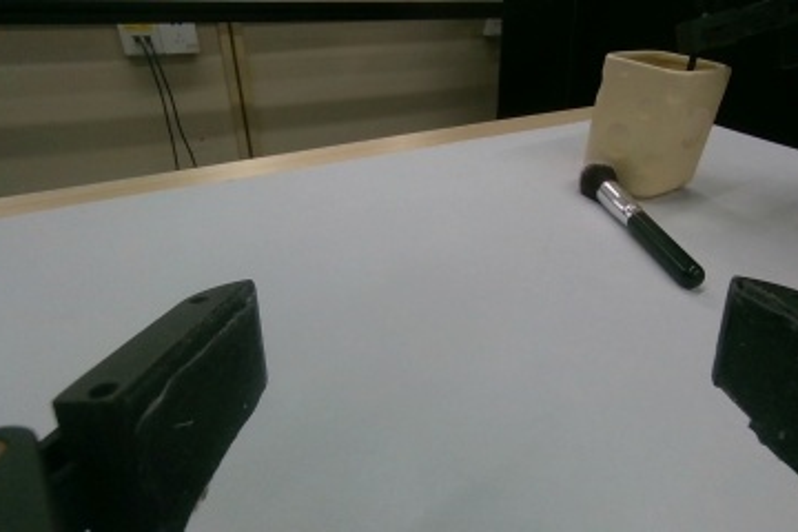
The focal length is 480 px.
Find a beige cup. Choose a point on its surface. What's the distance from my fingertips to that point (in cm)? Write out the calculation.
Where the fingertips would meet: pixel (482, 298), depth ~ 11.4 cm
Beige cup: pixel (657, 100), depth ~ 37.8 cm
Forward = object depth - fingertip depth = 37.8 - 11.4 = 26.4 cm
Right of the fingertips ~ 16.1 cm
Down from the fingertips ~ -13.8 cm
Distance = sqrt(forward**2 + right**2 + down**2) = sqrt(26.4**2 + 16.1**2 + (-13.8)**2) = 33.9 cm
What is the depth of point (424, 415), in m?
0.217
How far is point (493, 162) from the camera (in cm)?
48.2
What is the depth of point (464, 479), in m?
0.192
